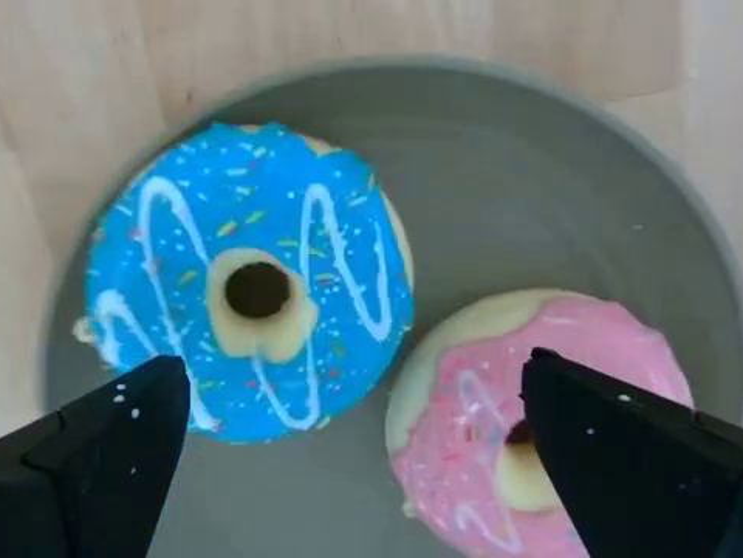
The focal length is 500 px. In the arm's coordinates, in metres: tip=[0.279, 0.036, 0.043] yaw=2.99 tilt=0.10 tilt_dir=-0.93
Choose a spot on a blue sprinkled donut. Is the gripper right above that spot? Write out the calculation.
Blue sprinkled donut: pixel (251, 279)
Spot straight below the gripper: (353, 334)
Error right in the image: about -0.026 m
Error up in the image: about 0.013 m
Image right, in the arm's axes = (cos(yaw), sin(yaw)) = (cos(2.99), sin(2.99)) = (-0.989, 0.151)
Image up, in the arm's axes = (-sin(yaw), cos(yaw)) = (-0.151, -0.989)
Move = error right * image right + error up * image up = -0.026 * (-0.989, 0.151) + 0.013 * (-0.151, -0.989) = (0.024, -0.017) m
Target = tip + move = (0.279, 0.036) + (0.024, -0.017) = (0.303, 0.019) m
Length of the move = sqrt(0.024^2 + (-0.017)^2) = 0.029 m
Lined up (within 0.02 m)? 0.029 >= 0.02, so no
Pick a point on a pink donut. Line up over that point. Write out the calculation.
Pink donut: pixel (452, 442)
Spot straight below the gripper: (353, 334)
Error right in the image: about 0.027 m
Error up in the image: about -0.030 m
Image right, in the arm's axes = (cos(yaw), sin(yaw)) = (cos(2.99), sin(2.99)) = (-0.989, 0.151)
Image up, in the arm's axes = (-sin(yaw), cos(yaw)) = (-0.151, -0.989)
Move = error right * image right + error up * image up = 0.027 * (-0.989, 0.151) + (-0.030) * (-0.151, -0.989) = (-0.022, 0.034) m
Target = tip + move = (0.279, 0.036) + (-0.022, 0.034) = (0.257, 0.070) m
Length of the move = sqrt((-0.022)^2 + 0.034^2) = 0.040 m
Lined up before the move (within 0.02 m)? 0.040 >= 0.02, so no
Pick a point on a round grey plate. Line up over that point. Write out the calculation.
Round grey plate: pixel (537, 171)
Spot straight below the gripper: (353, 334)
Error right in the image: about 0.050 m
Error up in the image: about 0.039 m
Image right, in the arm's axes = (cos(yaw), sin(yaw)) = (cos(2.99), sin(2.99)) = (-0.989, 0.151)
Image up, in the arm's axes = (-sin(yaw), cos(yaw)) = (-0.151, -0.989)
Move = error right * image right + error up * image up = 0.050 * (-0.989, 0.151) + 0.039 * (-0.151, -0.989) = (-0.055, -0.031) m
Target = tip + move = (0.279, 0.036) + (-0.055, -0.031) = (0.224, 0.005) m
Length of the move = sqrt((-0.055)^2 + (-0.031)^2) = 0.063 m
Lined up before the move (within 0.02 m)? 0.063 >= 0.02, so no
